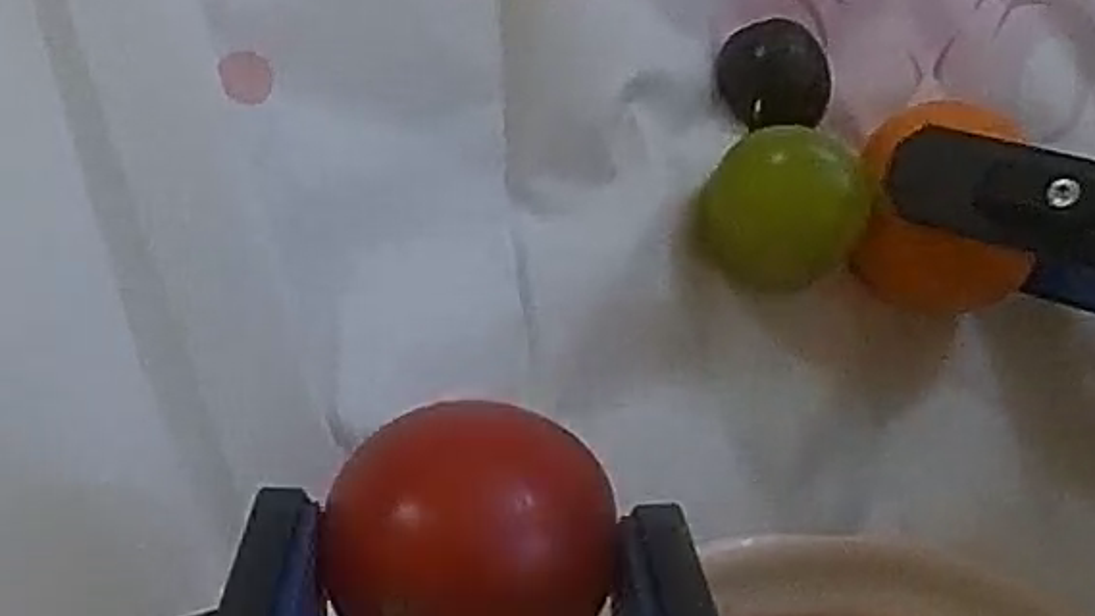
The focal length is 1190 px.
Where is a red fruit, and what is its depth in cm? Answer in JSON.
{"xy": [472, 524], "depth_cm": 10.8}
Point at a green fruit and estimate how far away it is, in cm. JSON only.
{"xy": [782, 210], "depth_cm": 21.0}
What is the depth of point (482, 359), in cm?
20.5
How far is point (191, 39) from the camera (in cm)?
19.7
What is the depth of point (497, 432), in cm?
11.6
